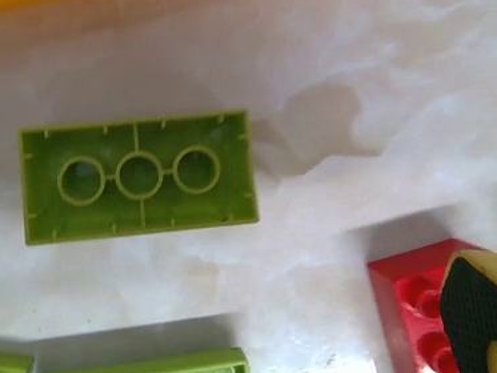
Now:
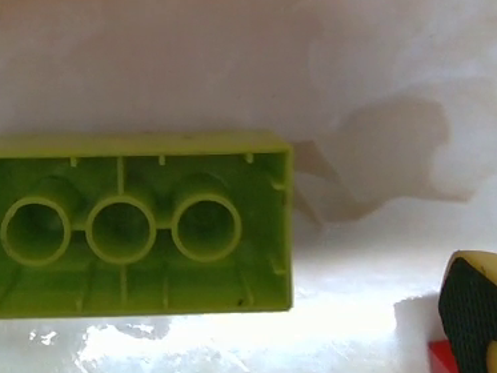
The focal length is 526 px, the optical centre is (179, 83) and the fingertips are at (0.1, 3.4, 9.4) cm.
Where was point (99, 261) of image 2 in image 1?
[124, 199]
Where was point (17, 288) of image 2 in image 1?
[70, 221]
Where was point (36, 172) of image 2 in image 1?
[79, 141]
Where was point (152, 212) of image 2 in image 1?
[159, 161]
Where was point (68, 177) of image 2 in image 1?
[100, 145]
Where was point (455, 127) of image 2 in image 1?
[364, 102]
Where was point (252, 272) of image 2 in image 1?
[230, 199]
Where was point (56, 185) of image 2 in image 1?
[93, 150]
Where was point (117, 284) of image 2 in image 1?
[138, 213]
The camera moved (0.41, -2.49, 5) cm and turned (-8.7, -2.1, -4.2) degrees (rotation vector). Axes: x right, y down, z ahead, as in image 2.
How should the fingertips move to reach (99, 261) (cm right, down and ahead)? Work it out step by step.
In image 1: (124, 199)
Lens distortion: small
Corrected for the turn = (124, 199) rotated by (8.7, 2.1, 4.2) degrees = (139, 114)
Shift in y = 114 - 261 = -147 px
Pixels from centre = 114 - 83 = 31 px
Depth = (focal length * move down - pixels from centre * move ahead) / shift = (526 * (-2.49) - 31 * 5) / (-147) = (-1309.74 - 155) / (-147) = -1464.74 / (-147) = 10.0 cm
Right of the camera = (x - centre x) * depth / focal length = (99 - 179) * 10.0 / 526 = -1.5 cm
Down from the camera = (y - centre y) * depth / focal length = (261 - 83) * 10.0 / 526 = 3.4 cm
From the fingertips = (right, down, depth) - fingertips = (-1.5, 3.4, 10.0) - (0.1, 3.4, 9.4) = (-1.6, 0.0, 0.6) cm
Between the fingers? maybe
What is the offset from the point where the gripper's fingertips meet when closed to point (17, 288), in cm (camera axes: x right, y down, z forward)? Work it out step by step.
In image 1: (70, 221)
Lens distortion: small
Corrected for the turn = (70, 221) rotated by (8.7, 2.1, 4.2) degrees = (86, 130)
Shift in y = 130 - 288 = -158 px
Pixels from centre = 130 - 83 = 47 px
Depth = (focal length * move down - pixels from centre * move ahead) / shift = (526 * (-2.49) - 47 * 5) / (-158) = (-1309.74 - 235) / (-158) = -1544.74 / (-158) = 9.8 cm
Right of the camera = (x - centre x) * depth / focal length = (17 - 179) * 9.8 / 526 = -3.0 cm
Down from the camera = (y - centre y) * depth / focal length = (288 - 83) * 9.8 / 526 = 3.8 cm
From the fingertips = (right, down, depth) - fingertips = (-3.0, 3.8, 9.8) - (0.1, 3.4, 9.4) = (-3.1, 0.4, 0.4) cm
Between the fingers? maybe
